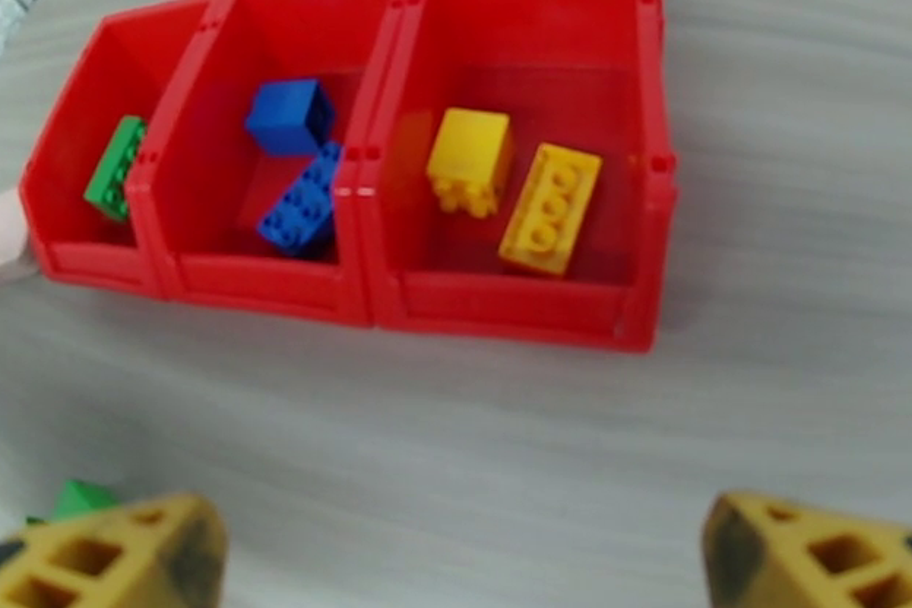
From the camera's viewpoint, would 'go left of the blue studded plastic brick located at [298, 225]' be a good hint for finding the yellow lego located at [541, 233]?
=> No
When the yellow lego located at [541, 233] is pulled away from the blue studded plastic brick located at [298, 225], which side of the yellow lego located at [541, 233] goes first, left or right?
=> Right
